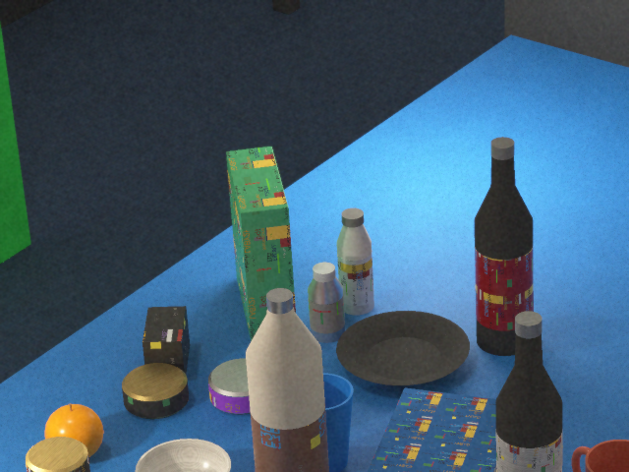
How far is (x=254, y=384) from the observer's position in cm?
259.4

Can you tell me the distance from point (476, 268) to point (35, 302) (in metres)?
1.892

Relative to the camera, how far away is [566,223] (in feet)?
10.706

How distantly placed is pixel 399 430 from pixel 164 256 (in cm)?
204.0

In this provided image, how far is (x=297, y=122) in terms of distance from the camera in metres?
5.275

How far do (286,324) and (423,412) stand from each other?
345mm

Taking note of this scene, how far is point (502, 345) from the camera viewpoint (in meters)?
2.975

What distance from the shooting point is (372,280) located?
10.106 feet

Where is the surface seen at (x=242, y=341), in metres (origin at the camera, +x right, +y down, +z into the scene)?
(-0.097, 0.143, 3.046)

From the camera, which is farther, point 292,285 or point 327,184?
point 327,184

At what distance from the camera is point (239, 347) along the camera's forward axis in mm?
3034

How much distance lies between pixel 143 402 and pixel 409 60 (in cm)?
274.5

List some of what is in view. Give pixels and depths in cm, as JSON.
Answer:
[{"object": "bottle", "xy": [286, 391], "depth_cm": 257.8}]

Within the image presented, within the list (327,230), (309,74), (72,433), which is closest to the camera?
(72,433)

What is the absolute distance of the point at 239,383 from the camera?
2901mm

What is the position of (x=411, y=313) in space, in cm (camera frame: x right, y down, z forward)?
(13.1, 10.4, 304.5)

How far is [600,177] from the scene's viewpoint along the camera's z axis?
11.063 feet

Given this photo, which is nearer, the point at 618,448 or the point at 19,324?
the point at 618,448
